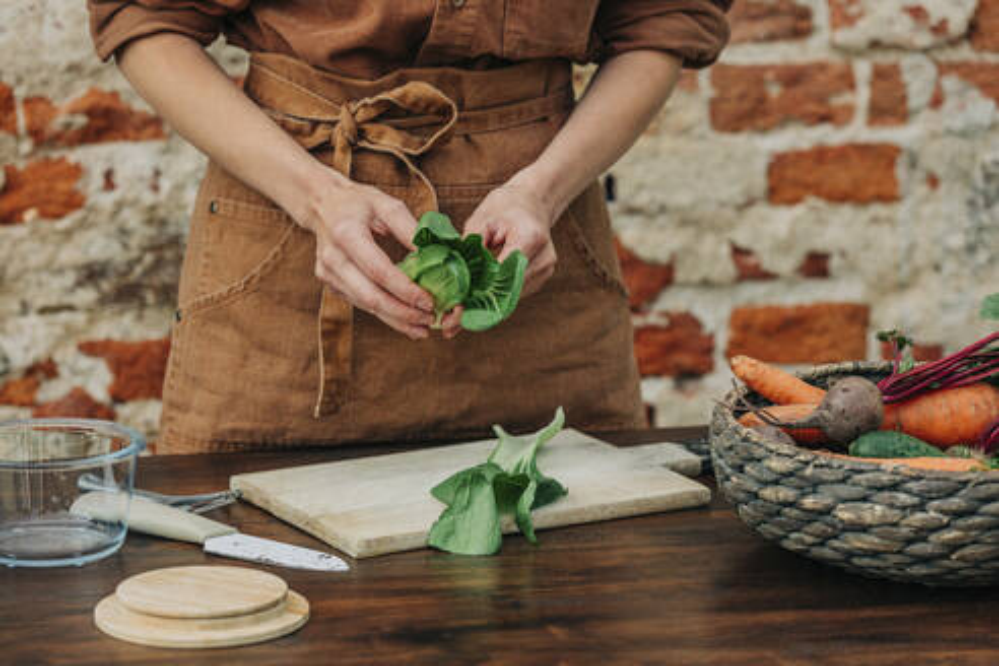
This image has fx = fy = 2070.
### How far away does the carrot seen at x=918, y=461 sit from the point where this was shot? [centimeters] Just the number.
136.5

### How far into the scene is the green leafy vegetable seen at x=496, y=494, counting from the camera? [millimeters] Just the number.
1469

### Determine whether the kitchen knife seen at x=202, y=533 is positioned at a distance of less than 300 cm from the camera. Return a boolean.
true

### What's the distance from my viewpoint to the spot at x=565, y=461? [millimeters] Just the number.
1636

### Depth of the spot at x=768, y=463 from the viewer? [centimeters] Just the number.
136.1

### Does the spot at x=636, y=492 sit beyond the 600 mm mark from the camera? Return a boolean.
true

